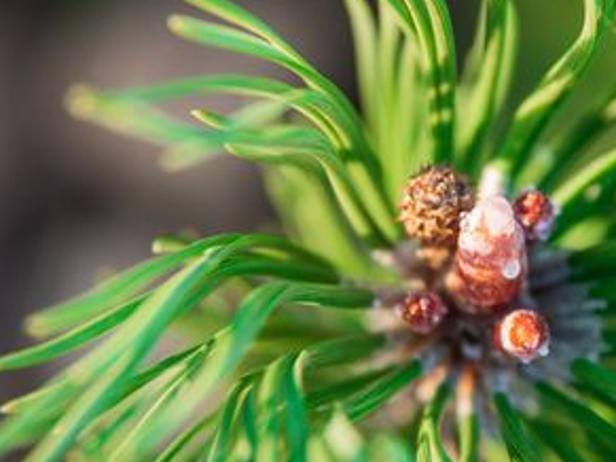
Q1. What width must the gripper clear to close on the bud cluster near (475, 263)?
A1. Approximately 1.3 cm

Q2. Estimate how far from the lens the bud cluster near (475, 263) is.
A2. Approximately 12.5 cm

